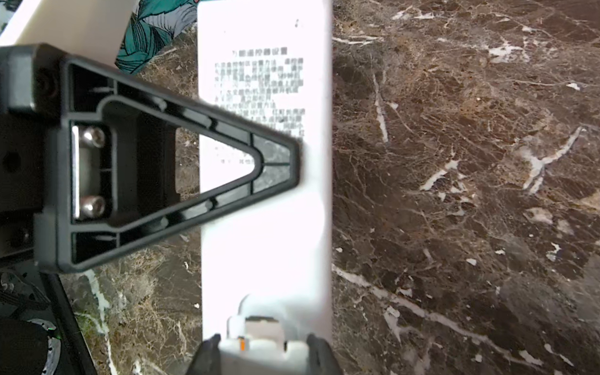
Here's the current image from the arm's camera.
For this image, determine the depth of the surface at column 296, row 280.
0.11 m
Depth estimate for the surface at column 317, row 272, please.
0.11 m
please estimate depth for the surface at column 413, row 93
0.34 m
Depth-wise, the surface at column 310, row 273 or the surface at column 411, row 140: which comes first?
the surface at column 310, row 273
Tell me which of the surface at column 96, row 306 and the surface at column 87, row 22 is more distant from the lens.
the surface at column 96, row 306
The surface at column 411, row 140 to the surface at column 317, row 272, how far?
0.23 m
